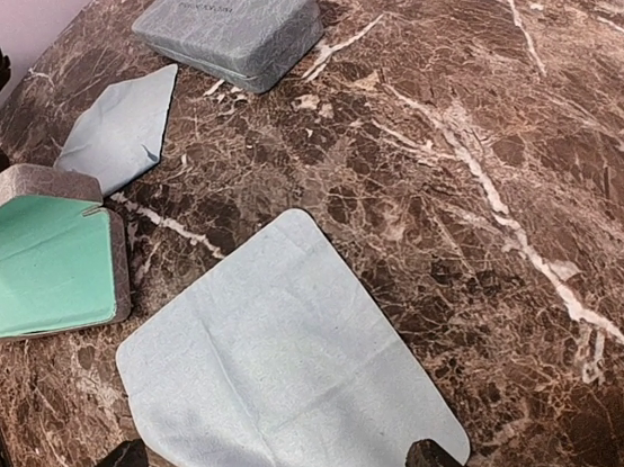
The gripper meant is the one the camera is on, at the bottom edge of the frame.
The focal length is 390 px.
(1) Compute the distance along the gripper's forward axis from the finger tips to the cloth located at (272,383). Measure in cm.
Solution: 6.4
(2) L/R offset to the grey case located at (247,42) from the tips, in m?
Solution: left: 0.017
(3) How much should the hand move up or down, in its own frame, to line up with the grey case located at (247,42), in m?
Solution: up: 0.119
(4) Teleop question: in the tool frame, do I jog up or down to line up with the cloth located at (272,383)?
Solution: down
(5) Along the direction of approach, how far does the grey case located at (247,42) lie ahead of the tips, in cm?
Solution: 16.3
